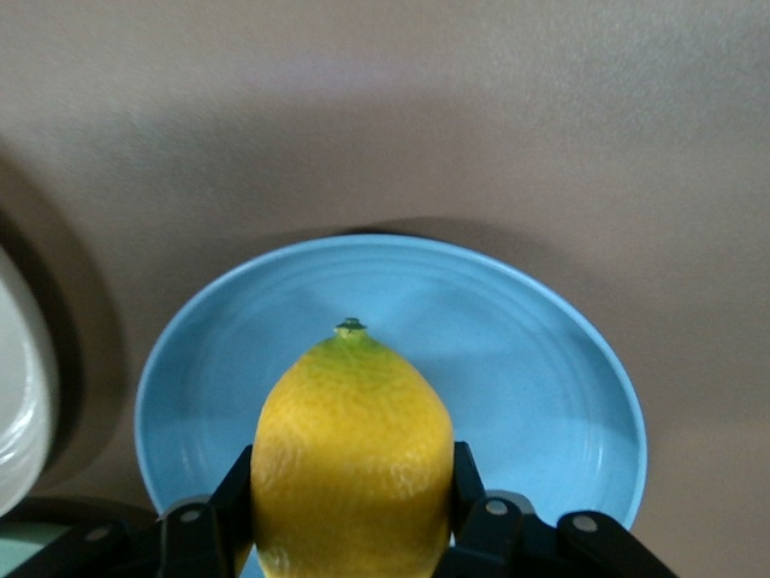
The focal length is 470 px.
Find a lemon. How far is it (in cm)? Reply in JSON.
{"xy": [354, 440], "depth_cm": 11.1}
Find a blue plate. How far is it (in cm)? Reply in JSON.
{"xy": [535, 390], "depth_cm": 18.1}
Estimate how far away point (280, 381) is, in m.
0.13
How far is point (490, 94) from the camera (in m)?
0.15
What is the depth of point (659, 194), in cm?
16.0
